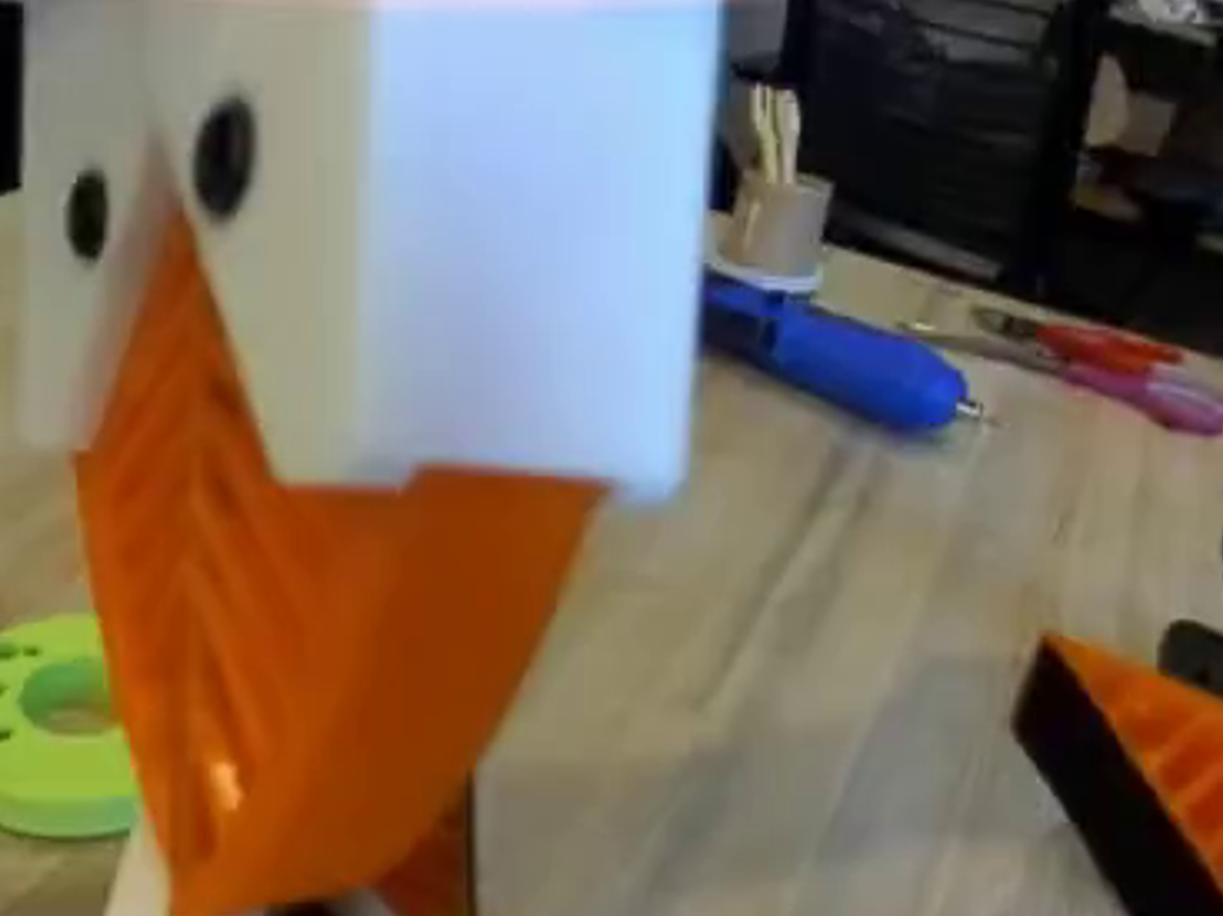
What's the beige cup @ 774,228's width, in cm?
5.1cm
